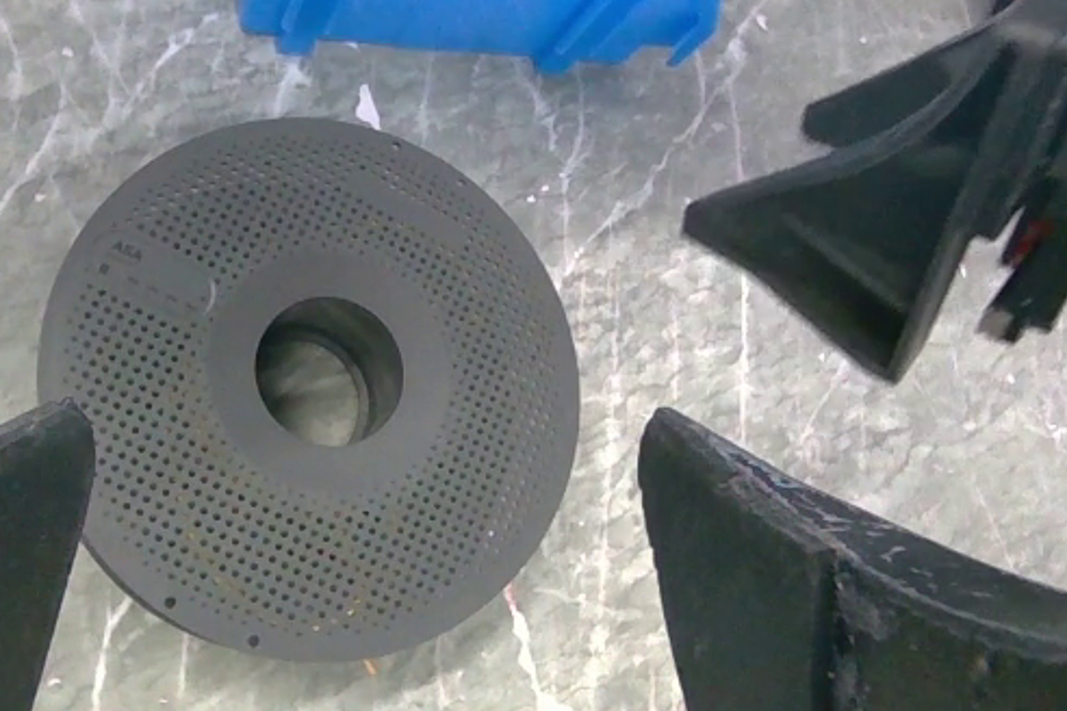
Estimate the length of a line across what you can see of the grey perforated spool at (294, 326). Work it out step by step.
Real size ~ 19.6 cm
Edges: (234, 128), (393, 651)
Apparent size = sqrt((393 - 234)**2 + (651 - 128)**2) = 547 px
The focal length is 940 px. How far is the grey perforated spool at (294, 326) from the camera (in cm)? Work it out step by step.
Distance from the camera = focal length * real size / apparent size = 940 * 19.6 / 547 = 33.7 cm
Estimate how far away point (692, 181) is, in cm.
50.2
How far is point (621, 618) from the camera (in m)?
0.417
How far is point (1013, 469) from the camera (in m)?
0.516
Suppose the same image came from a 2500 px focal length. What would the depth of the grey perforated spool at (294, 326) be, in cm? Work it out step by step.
Distance from the camera = focal length * real size / apparent size = 2500 * 19.6 / 547 = 89.6 cm
